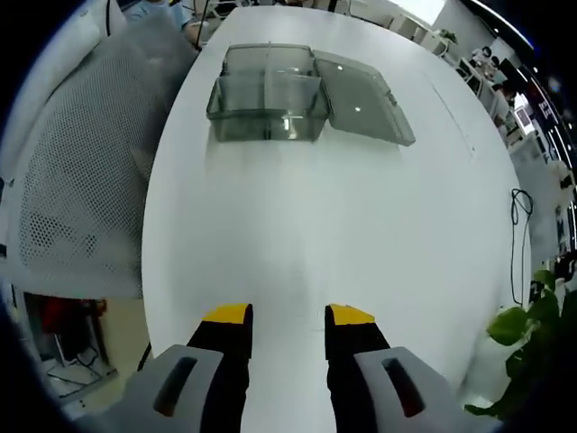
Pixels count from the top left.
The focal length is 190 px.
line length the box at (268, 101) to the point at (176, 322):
27 cm
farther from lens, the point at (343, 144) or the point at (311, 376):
the point at (343, 144)
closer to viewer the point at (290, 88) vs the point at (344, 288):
the point at (344, 288)
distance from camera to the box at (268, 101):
20 cm
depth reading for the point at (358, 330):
7 cm
